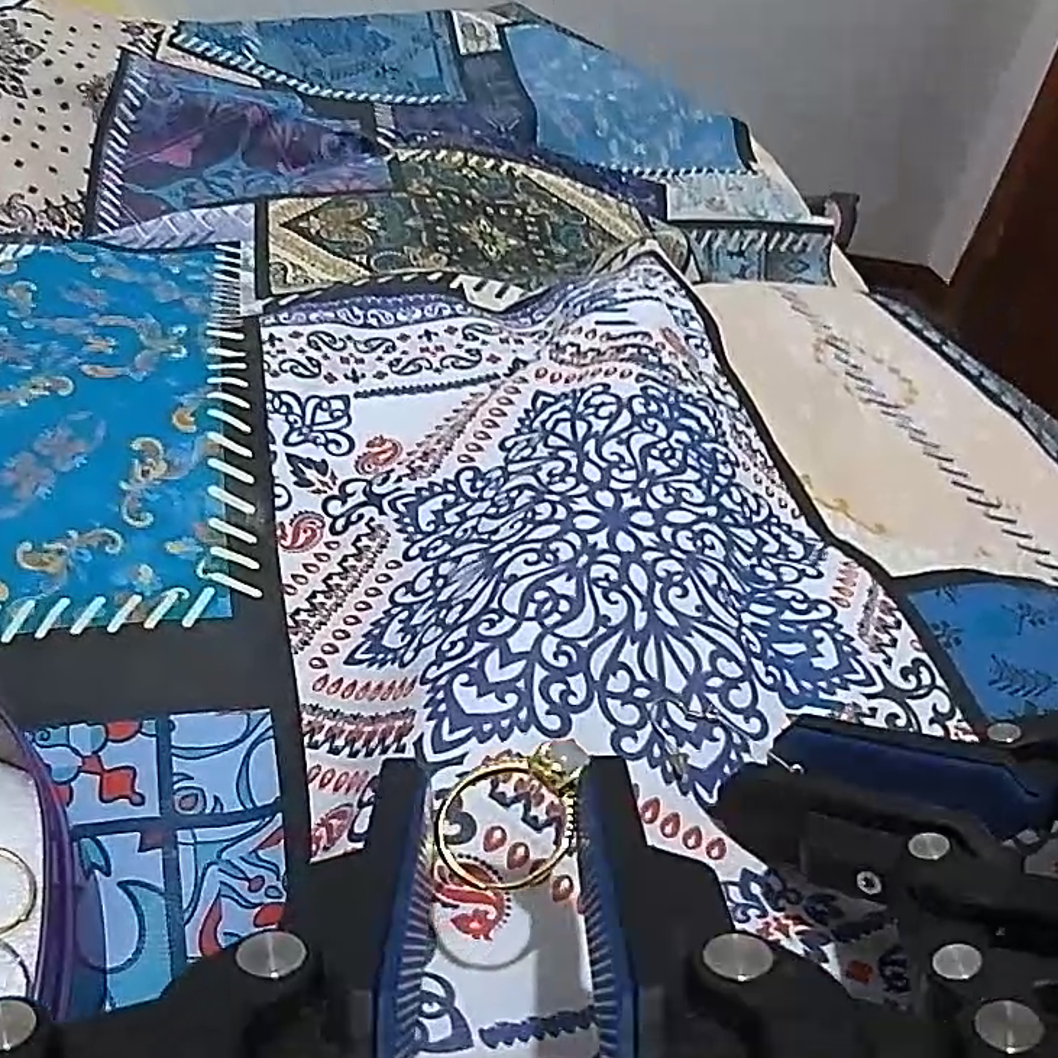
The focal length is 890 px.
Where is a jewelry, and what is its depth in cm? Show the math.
Pixel: (550, 764)
Edges: (497, 757), (535, 883)
Span in pixels = sqrt((535 - 497)^2 + (883 - 757)^2) = 132 px
True span: about 2.5 cm
Depth = focal length * true span / span in pixels = 890 * 2.5 / 132 = 16.9 cm
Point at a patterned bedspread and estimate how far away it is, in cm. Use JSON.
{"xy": [269, 404], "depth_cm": 27.4}
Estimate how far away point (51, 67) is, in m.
0.459
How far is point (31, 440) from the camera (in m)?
0.242
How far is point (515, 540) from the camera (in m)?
0.212
